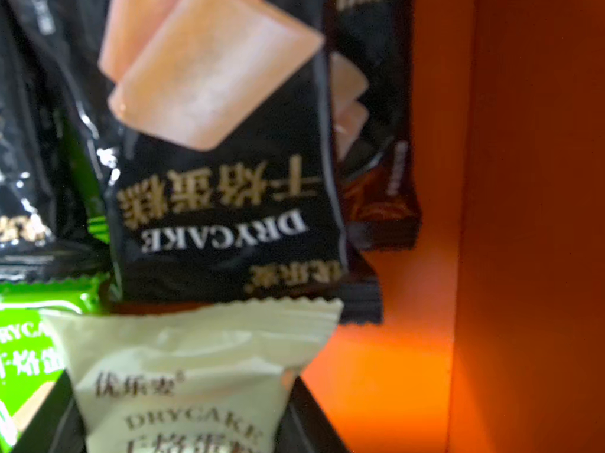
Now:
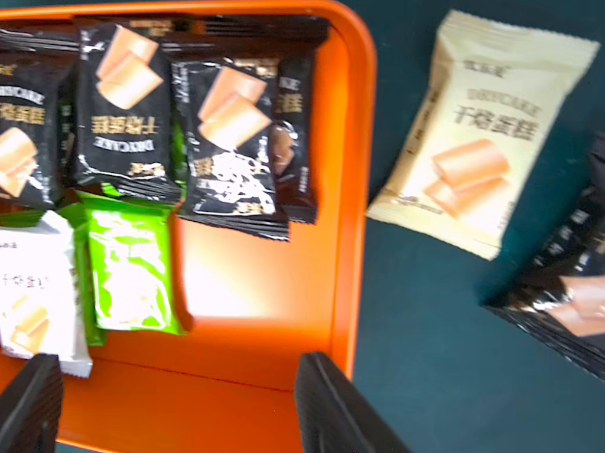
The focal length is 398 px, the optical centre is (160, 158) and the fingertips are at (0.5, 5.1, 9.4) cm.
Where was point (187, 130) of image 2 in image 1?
[77, 111]
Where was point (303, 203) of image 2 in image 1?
[392, 217]
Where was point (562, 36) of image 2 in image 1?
out of view
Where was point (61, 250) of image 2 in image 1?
out of view
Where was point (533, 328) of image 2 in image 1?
out of view
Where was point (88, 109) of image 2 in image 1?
out of view
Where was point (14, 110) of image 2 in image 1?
out of view
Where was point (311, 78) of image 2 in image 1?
out of view
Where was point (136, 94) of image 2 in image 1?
out of view
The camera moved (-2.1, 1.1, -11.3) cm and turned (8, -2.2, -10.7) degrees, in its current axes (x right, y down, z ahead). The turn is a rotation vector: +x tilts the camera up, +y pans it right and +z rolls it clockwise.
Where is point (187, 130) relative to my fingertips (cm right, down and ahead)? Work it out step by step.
Match in image 1: (77, 111)
Lens distortion: small
Corrected for the turn = (77, 111) rotated by (-8, 2.2, 10.7) degrees = (98, 154)
Disparity in x = 98 - 187 = -89 px
Pixels from centre = 98 - 160 = -62 px
Depth = (focal length * move right - pixels from centre * move ahead) / disparity = (398 * (-2.1) - (-62) * (-11.3)) / (-89) = (-835.8 - 700.6) / (-89) = -1536.4 / (-89) = 17.3 cm
Right of the camera = (x - centre x) * depth / focal length = (187 - 160) * 17.3 / 398 = 1.2 cm
Down from the camera = (y - centre y) * depth / focal length = (130 - 158) * 17.3 / 398 = -1.2 cm
Offset = (right, down, depth) - fingertips = (1.2, -1.2, 17.3) - (0.5, 5.1, 9.4) = (0.7, -6.3, 7.9) cm
Between the fingers? no
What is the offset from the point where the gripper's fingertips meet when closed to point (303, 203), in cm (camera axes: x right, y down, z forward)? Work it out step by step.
Match in image 1: (392, 217)
Lens distortion: small
Corrected for the turn = (392, 217) rotated by (-8, 2.2, 10.7) degrees = (401, 324)
Disparity in y = 324 - 203 = 121 px
Pixels from centre = 324 - 158 = 166 px
Depth = (focal length * move down - pixels from centre * move ahead) / disparity = (398 * 1.1 - 166 * (-11.3)) / 121 = (437.8 - (-1875.8)) / 121 = 2313.6 / 121 = 19.1 cm
Right of the camera = (x - centre x) * depth / focal length = (303 - 160) * 19.1 / 398 = 6.9 cm
Down from the camera = (y - centre y) * depth / focal length = (203 - 158) * 19.1 / 398 = 2.2 cm
Offset = (right, down, depth) - fingertips = (6.9, 2.2, 19.1) - (0.5, 5.1, 9.4) = (6.4, -2.9, 9.7) cm
Between the fingers? no
